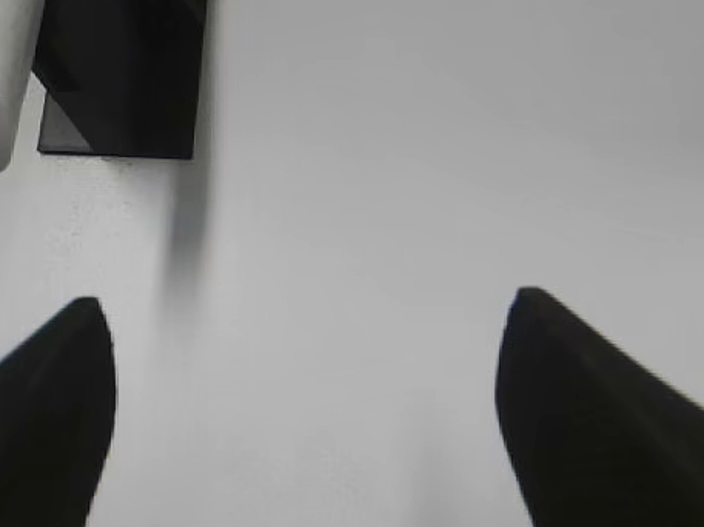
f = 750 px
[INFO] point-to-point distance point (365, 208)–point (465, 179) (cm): 5
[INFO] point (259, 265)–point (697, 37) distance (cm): 26
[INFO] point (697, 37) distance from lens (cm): 41
